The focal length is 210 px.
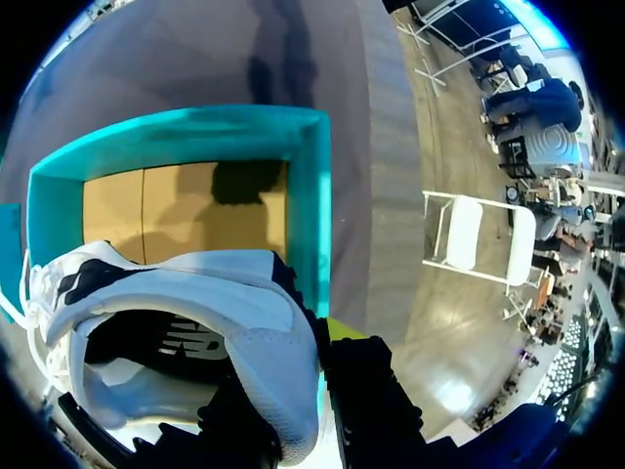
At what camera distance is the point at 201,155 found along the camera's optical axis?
0.680 feet

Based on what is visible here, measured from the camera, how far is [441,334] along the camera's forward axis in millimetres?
1570

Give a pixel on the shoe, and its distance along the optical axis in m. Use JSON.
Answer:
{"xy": [195, 303], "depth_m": 0.066}

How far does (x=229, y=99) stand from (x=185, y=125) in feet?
0.53

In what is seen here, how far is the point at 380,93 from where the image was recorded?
11.53 inches

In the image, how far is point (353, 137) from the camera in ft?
0.94

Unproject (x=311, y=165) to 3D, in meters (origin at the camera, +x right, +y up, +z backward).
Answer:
(0.000, 0.057, -0.153)

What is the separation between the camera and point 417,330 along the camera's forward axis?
4.746 ft

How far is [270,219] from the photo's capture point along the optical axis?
0.27 meters

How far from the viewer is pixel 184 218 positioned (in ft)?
0.77

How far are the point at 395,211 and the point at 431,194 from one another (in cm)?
103.3

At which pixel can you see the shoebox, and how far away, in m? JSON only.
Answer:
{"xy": [311, 205], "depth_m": 0.157}

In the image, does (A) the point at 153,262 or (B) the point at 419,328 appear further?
(B) the point at 419,328

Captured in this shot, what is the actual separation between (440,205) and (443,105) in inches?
38.54

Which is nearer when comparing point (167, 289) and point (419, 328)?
point (167, 289)

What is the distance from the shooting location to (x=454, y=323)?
1.62 metres

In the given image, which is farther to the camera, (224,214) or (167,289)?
(224,214)

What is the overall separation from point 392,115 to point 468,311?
2312 mm

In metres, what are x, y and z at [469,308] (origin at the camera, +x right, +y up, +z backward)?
(1.720, -0.748, -1.667)
